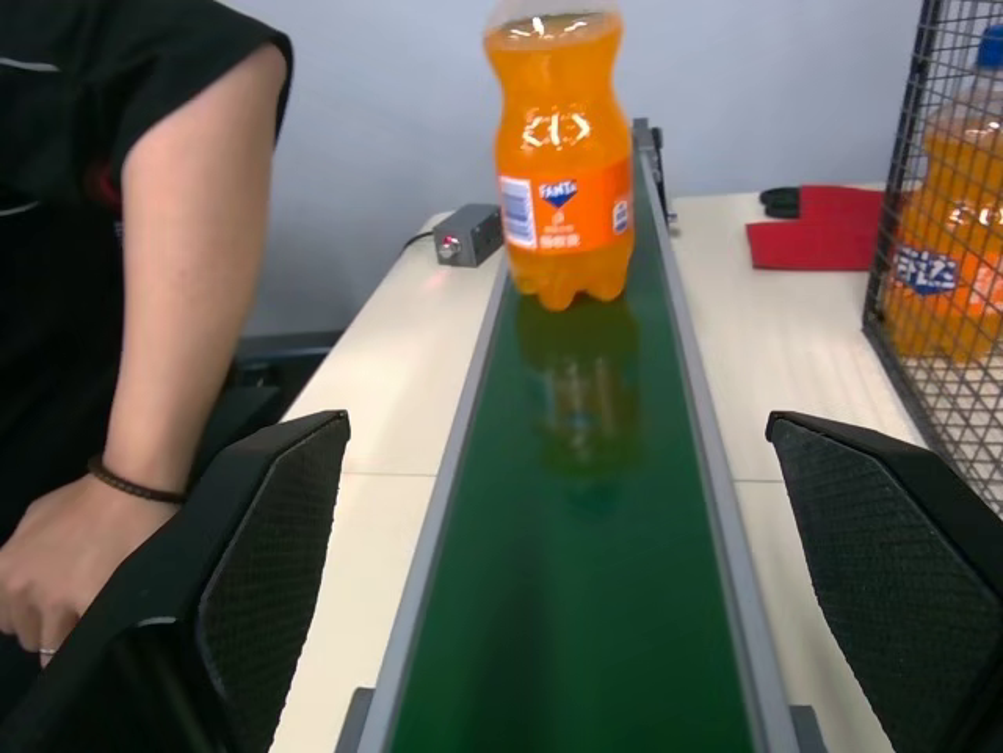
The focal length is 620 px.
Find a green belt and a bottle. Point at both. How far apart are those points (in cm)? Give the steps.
Green belt: pixel (580, 615), depth ≈ 16.2 cm
Bottle: pixel (561, 148), depth ≈ 27.3 cm
Offset in the image plane ≈ 16.5 cm
Depth offset = 27.3 - 16.2 = 11.1 cm
Distance = √(offset in the image plane² + depth offset²) = √(16.5² + 11.1²) = 19.9 cm
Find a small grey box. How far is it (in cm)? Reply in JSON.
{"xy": [467, 236], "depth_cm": 53.4}
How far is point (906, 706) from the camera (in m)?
0.068
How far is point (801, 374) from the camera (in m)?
0.350
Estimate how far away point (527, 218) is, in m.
0.291
